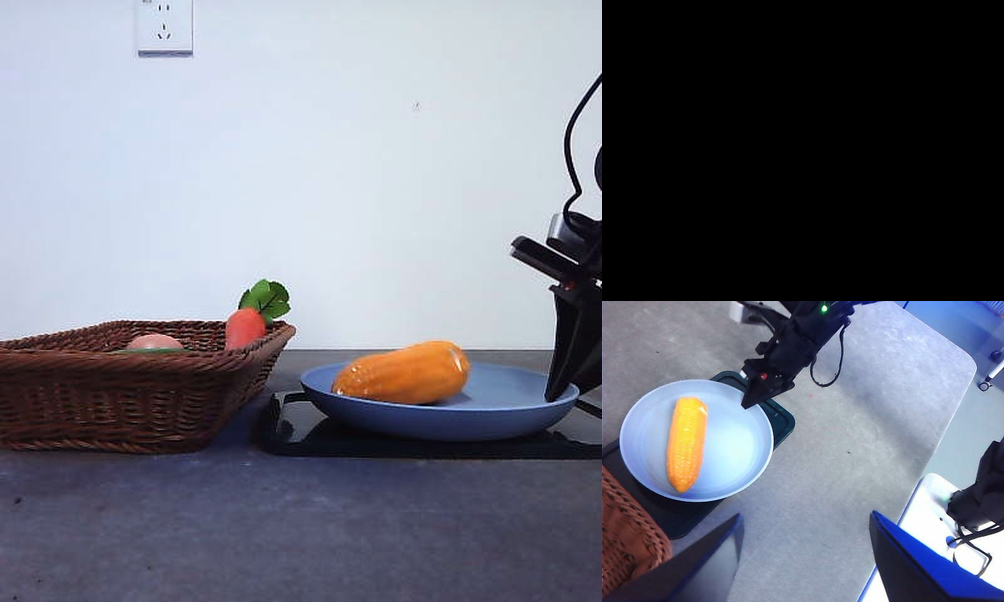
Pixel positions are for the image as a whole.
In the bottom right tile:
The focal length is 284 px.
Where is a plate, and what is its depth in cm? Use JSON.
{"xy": [750, 458], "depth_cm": 44.0}
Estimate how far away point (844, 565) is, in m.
0.402
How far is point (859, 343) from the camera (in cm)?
67.7
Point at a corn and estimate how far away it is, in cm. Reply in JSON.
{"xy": [687, 442], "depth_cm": 38.4}
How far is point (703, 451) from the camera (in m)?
0.425
